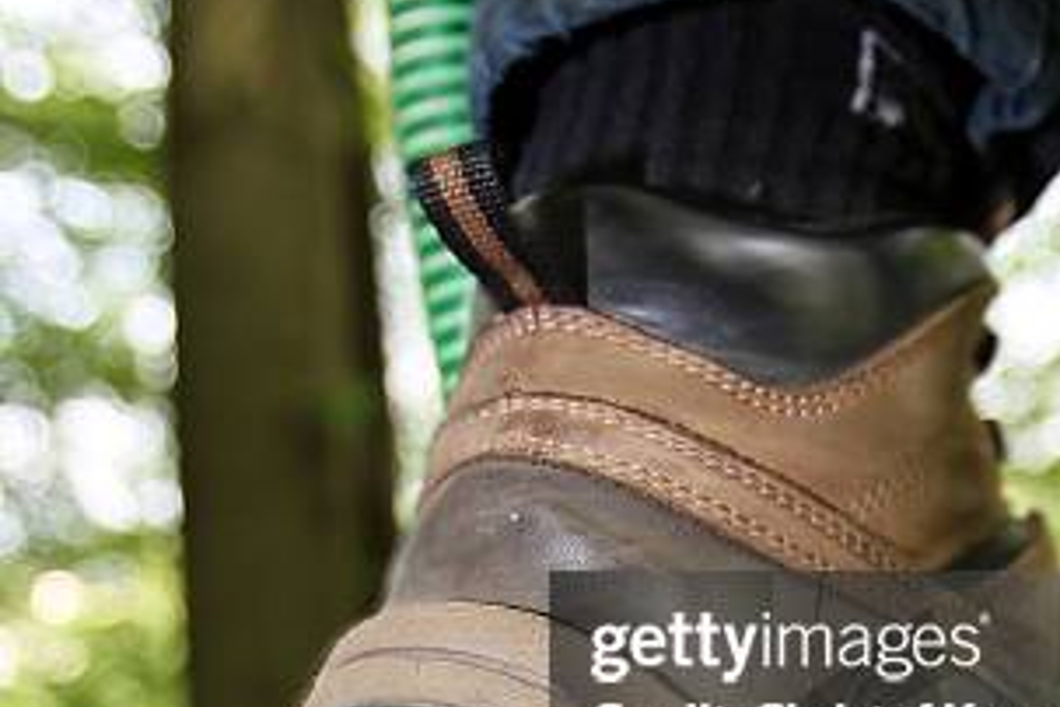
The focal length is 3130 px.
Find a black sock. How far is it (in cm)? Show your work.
Location: (757, 110)
Edges: (502, 92), (963, 120)
Span in the image = sqrt((963 - 502)^2 + (120 - 92)^2) = 462 px
Actual span: about 7.5 cm
Distance = focal length * actual span / span in the image = 3130 * 7.5 / 462 = 50.8 cm
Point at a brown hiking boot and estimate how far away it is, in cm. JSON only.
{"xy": [680, 488], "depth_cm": 45.6}
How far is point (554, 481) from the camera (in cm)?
45.2
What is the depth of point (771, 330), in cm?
47.2
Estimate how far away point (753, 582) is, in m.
0.46
